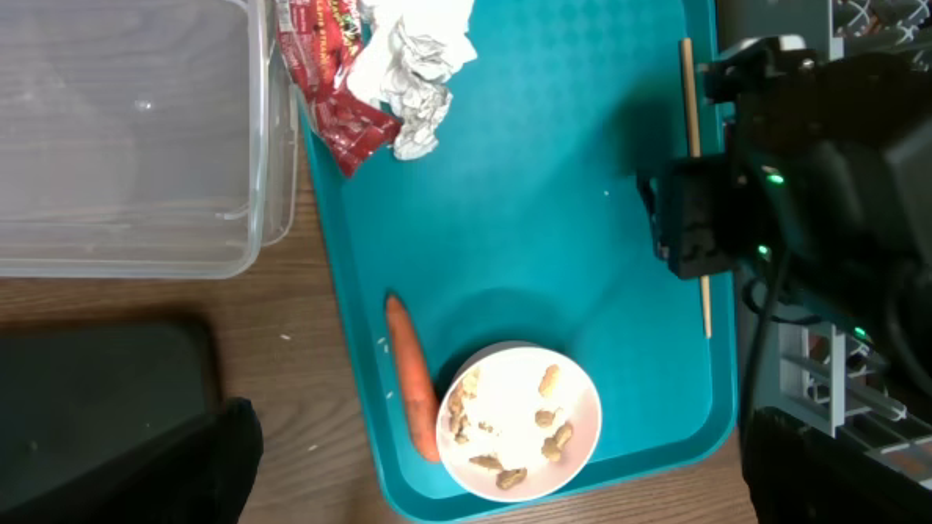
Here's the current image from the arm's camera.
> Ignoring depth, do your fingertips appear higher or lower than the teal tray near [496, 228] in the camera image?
Lower.
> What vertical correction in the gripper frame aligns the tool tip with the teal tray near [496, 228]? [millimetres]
Down by 85 millimetres.
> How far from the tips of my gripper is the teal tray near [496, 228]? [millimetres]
About 292 millimetres.
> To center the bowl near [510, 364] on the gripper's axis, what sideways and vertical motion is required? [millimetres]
Right by 6 millimetres, down by 181 millimetres.
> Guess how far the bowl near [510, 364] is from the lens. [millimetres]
About 391 millimetres.
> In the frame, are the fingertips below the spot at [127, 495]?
No.
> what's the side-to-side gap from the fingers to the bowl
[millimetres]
Right by 6 millimetres.
